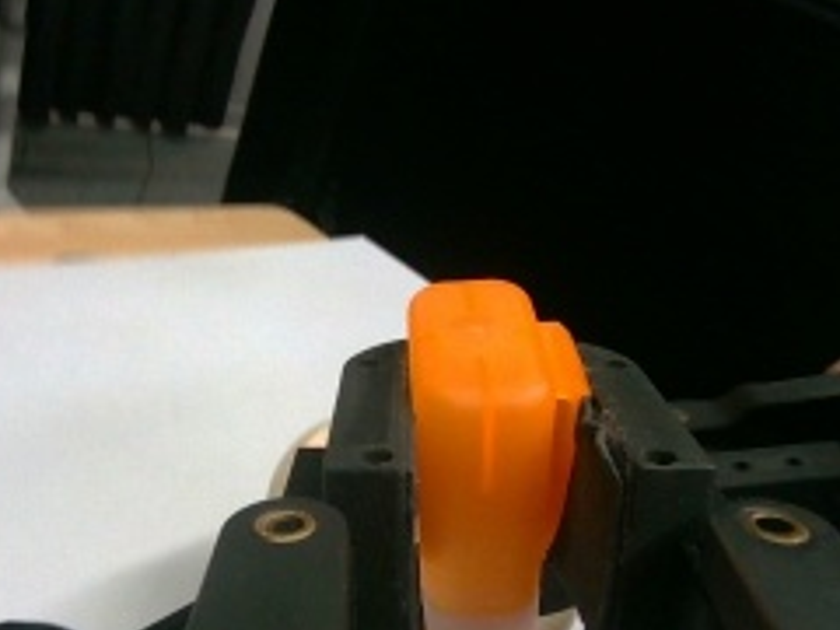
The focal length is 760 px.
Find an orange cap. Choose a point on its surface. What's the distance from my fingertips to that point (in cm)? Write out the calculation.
Where the fingertips would meet: pixel (477, 432), depth ≈ 11.4 cm
Orange cap: pixel (498, 379), depth ≈ 9.2 cm
Forward = object depth − fingertip depth = 9.2 − 11.4 = -2.2 cm
Right of the fingertips ≈ 0.1 cm
Down from the fingertips ≈ -0.8 cm
Straight-line distance = √(forward² + right² + down²) = √((-2.2)² + 0.1² + (-0.8)²) = 2.3 cm
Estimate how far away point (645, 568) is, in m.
0.076
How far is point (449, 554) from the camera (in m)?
0.099
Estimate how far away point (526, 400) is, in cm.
9.0
